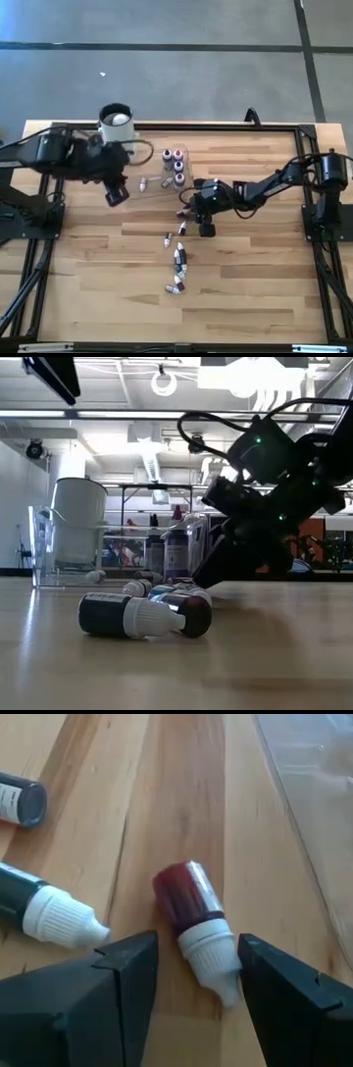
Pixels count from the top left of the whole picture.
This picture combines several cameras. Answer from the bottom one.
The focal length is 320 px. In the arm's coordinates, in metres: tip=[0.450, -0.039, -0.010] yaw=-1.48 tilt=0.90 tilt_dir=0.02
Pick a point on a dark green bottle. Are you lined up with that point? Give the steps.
Dark green bottle: pixel (19, 901)
Going straight down, the gripper lands at: (202, 946)
Gap right in the picture ~ -0.061 m
Gap up in the picture ~ 0.010 m
Picture right, in the arm's axes = (cos(yaw), sin(yaw)) = (cos(-1.48), sin(-1.48)) = (0.091, -0.996)
Picture up, in the arm's axes = (-sin(yaw), cos(yaw)) = (0.996, 0.091)
Move = gap right * picture right + gap up * picture up = -0.061 * (0.091, -0.996) + 0.010 * (0.996, 0.091) = (0.004, 0.062) m
New position = tip + move = (0.450, -0.039) + (0.004, 0.062) = (0.454, 0.023) m
Distance to move = sqrt(0.004**2 + 0.062**2) = 0.062 m
Lined up (within 0.02 m)? 0.062 >= 0.02, so no
